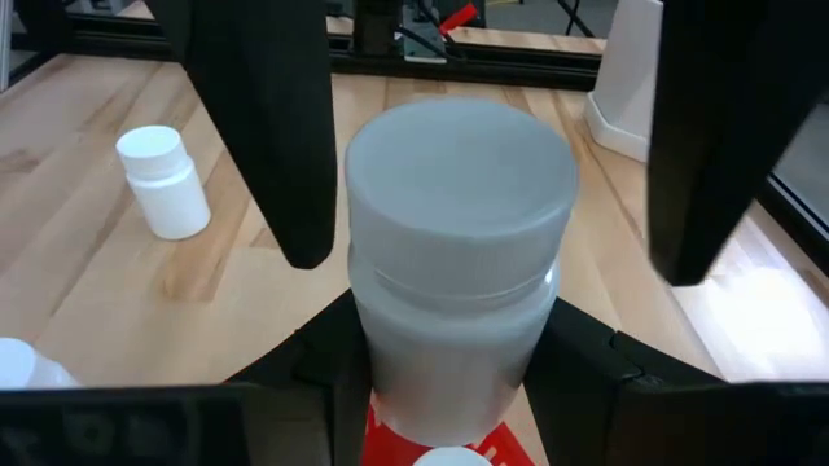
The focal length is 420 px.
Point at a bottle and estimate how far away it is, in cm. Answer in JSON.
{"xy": [162, 175], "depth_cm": 26.1}
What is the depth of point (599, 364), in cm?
6.5
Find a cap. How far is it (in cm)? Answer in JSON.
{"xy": [461, 174], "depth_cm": 5.9}
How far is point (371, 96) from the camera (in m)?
0.465
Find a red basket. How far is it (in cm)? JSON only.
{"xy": [381, 445], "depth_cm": 14.6}
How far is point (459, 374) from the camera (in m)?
0.071
